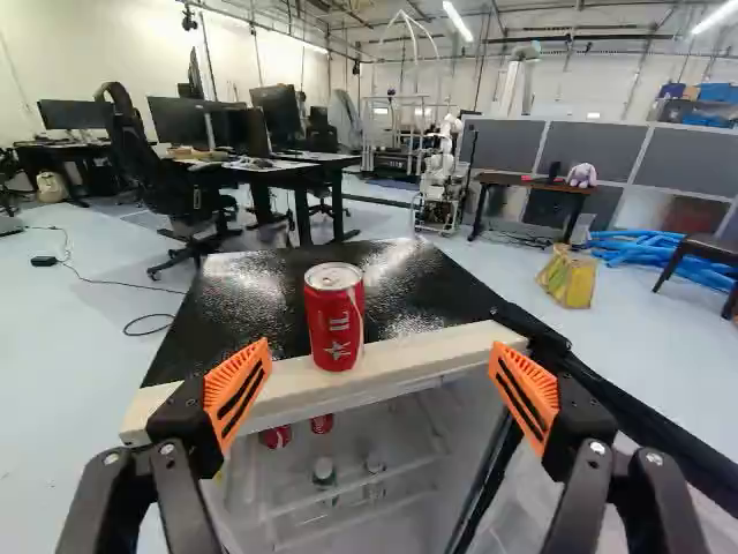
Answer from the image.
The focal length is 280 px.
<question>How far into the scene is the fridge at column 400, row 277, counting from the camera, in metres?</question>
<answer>Approximately 0.484 m</answer>
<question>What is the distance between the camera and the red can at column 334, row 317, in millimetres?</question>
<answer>Approximately 253 mm</answer>
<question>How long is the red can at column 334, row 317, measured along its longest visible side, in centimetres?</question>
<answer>Approximately 11.1 cm</answer>
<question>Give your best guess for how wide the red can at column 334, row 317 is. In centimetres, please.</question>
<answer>Approximately 5.4 cm</answer>
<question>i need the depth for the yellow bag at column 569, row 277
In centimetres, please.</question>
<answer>Approximately 188.6 cm</answer>
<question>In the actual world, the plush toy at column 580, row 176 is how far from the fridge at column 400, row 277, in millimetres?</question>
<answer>Approximately 2961 mm</answer>
